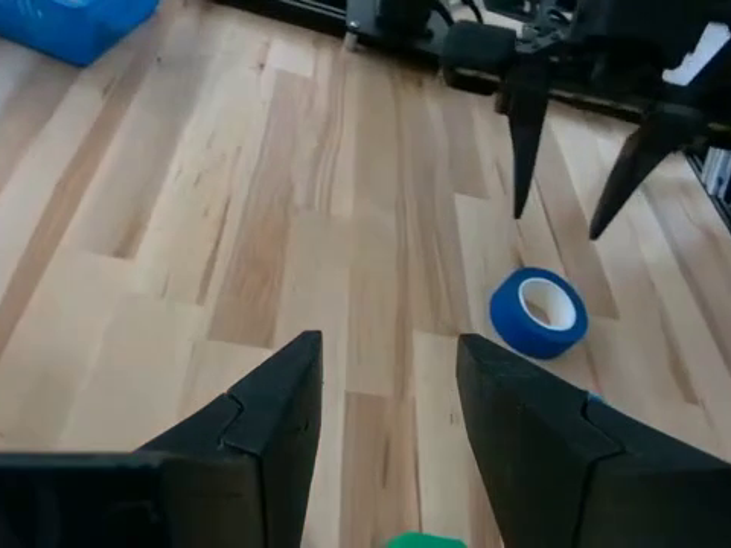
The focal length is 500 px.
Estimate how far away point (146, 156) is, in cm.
34.9
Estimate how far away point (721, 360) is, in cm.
39.1
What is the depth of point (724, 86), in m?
0.259
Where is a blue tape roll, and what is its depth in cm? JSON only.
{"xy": [539, 334], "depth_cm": 32.0}
